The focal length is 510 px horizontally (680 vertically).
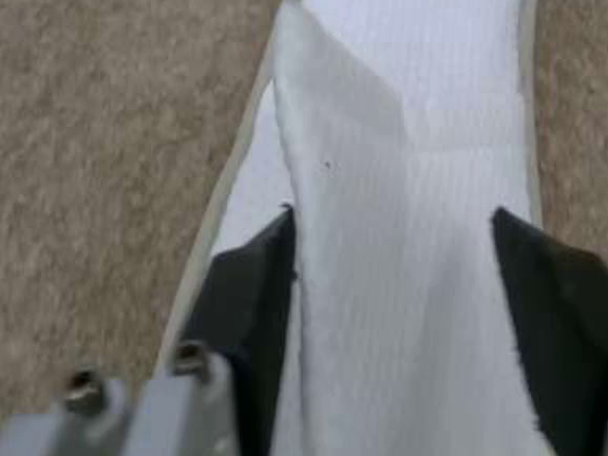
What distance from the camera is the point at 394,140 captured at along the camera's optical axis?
15.1 centimetres

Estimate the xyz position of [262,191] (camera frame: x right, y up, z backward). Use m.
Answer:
(-0.012, 0.008, -0.161)

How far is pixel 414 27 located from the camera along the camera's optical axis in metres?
0.179

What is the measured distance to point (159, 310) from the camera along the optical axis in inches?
5.75

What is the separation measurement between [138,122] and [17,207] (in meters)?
0.039

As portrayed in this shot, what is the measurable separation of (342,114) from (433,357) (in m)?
0.056

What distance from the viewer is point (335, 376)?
0.399ft

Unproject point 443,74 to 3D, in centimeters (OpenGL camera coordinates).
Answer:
(4.9, 4.0, -17.1)

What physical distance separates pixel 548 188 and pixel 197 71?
0.121m

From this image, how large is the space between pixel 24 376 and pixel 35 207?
0.038 metres

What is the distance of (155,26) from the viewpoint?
182mm

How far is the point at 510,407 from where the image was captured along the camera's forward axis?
0.133 m

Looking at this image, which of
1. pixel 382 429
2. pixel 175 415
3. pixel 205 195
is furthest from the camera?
pixel 205 195

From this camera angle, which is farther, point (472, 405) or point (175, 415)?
point (472, 405)

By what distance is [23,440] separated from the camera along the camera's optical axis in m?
0.071

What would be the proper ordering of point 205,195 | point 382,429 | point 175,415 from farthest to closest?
point 205,195 → point 382,429 → point 175,415

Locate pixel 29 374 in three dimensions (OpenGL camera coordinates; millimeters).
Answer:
(-73, -29, -140)

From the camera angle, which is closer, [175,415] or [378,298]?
[175,415]

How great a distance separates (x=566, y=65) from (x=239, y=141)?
11.8cm

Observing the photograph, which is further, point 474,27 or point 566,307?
point 474,27

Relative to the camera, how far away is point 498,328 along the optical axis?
140mm

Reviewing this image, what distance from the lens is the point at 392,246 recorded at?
13.9 centimetres

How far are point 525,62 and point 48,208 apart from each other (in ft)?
0.522
